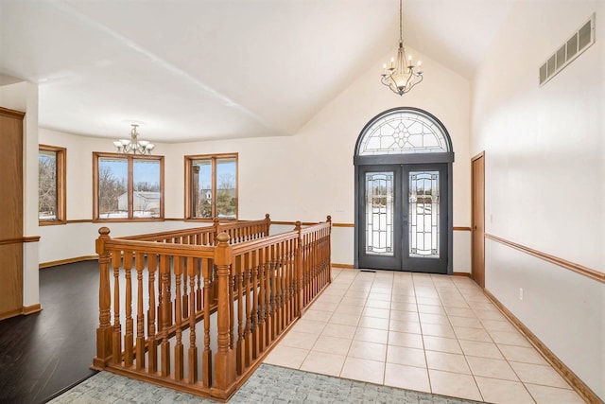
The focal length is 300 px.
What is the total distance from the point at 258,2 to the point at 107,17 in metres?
1.35

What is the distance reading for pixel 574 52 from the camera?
2273 mm

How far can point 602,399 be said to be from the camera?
194 cm

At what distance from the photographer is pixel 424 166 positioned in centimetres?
573

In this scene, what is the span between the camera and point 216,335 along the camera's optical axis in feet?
10.3

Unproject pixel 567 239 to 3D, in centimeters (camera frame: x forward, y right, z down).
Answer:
(233, 203, 29)

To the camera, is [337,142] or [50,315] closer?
[50,315]

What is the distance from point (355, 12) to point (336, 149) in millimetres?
2622

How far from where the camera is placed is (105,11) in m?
2.45

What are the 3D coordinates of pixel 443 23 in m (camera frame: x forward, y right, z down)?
(4.38, 2.03, -2.57)

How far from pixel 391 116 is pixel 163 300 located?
5126 millimetres

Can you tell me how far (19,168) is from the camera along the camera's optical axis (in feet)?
12.0

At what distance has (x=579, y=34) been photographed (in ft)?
7.29

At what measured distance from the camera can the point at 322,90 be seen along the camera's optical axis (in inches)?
217

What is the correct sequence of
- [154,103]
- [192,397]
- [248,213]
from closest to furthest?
[192,397]
[154,103]
[248,213]

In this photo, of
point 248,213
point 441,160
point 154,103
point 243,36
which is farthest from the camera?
point 248,213

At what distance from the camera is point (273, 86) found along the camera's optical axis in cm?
455

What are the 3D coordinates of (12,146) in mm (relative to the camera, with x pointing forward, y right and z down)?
(3580, -3409, -656)

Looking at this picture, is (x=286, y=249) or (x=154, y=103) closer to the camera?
(x=286, y=249)

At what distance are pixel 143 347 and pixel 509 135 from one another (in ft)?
14.2

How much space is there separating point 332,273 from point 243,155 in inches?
131

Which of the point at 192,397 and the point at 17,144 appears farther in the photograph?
the point at 17,144

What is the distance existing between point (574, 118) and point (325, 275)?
11.8 feet
